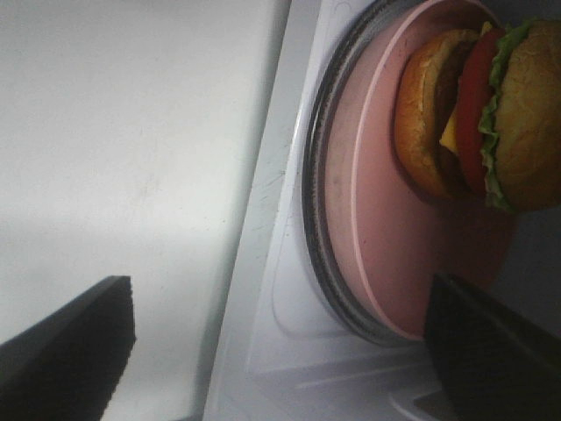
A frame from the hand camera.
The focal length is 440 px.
With the picture turned half a revolution, where would the burger lie relative to the gripper, left or right?
left
Were the burger moved across to the gripper's other side, would it appear right of the gripper in the image?
no
